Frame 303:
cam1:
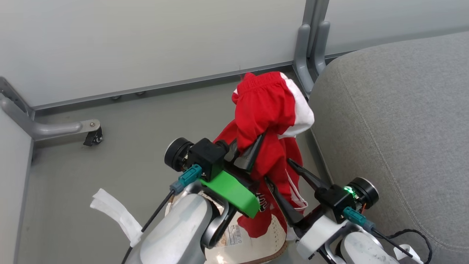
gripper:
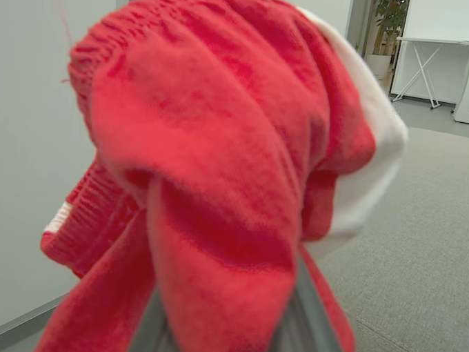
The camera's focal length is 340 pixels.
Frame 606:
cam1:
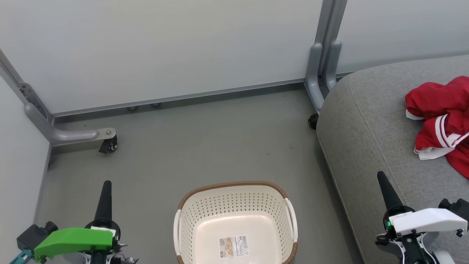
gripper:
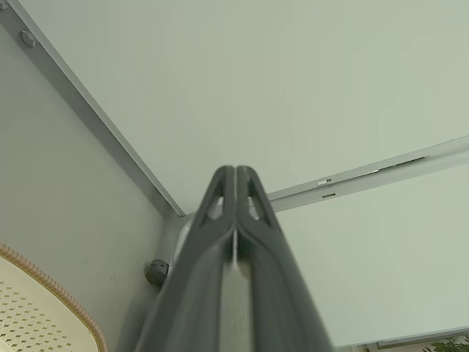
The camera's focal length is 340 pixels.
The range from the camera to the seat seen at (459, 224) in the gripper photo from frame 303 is 0.54 m.
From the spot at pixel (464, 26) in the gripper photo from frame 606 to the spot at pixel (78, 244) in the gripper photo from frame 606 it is 0.81 m.
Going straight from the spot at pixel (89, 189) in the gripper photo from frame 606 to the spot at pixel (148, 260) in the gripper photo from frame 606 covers 0.24 m.
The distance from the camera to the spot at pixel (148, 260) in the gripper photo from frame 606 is 0.84 m.
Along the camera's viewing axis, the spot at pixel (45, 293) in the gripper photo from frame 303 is 0.68 m out.
